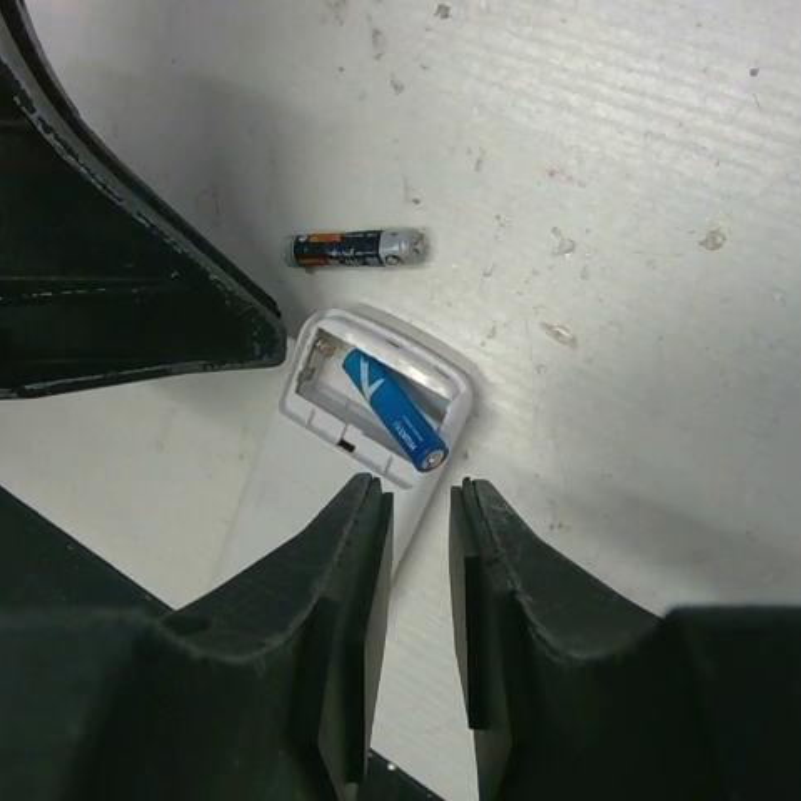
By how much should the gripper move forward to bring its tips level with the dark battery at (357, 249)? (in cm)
8.3 centimetres.

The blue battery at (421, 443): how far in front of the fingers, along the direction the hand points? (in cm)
3.4 centimetres.

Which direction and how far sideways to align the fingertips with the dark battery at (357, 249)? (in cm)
1.8 centimetres left.

